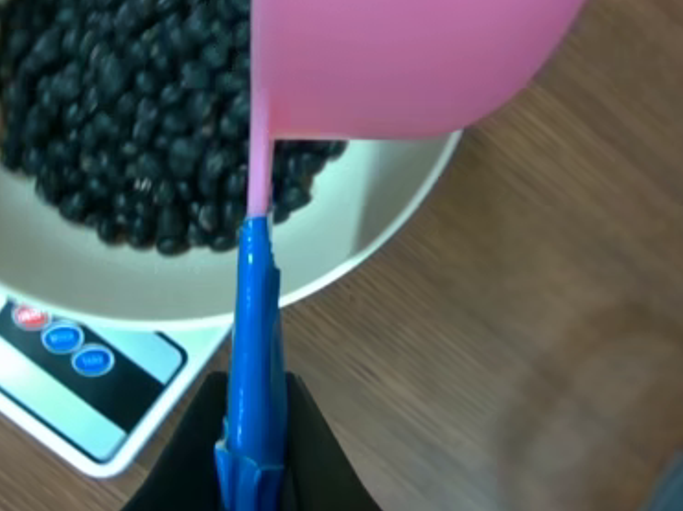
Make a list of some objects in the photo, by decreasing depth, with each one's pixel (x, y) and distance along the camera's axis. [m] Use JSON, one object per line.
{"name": "black bean", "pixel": [293, 197], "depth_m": 0.199}
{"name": "black bean", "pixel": [232, 212], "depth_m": 0.195}
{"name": "black bean", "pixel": [236, 181], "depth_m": 0.194}
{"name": "black bean", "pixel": [109, 230], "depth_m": 0.193}
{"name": "black bean", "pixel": [208, 219], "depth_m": 0.192}
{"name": "black bean", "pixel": [74, 206], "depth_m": 0.191}
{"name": "black bean", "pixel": [170, 221], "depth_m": 0.191}
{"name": "black bean", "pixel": [172, 94], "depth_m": 0.190}
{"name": "black bean", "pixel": [150, 164], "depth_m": 0.190}
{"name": "black bean", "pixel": [183, 158], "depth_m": 0.189}
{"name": "black bean", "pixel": [173, 122], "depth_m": 0.189}

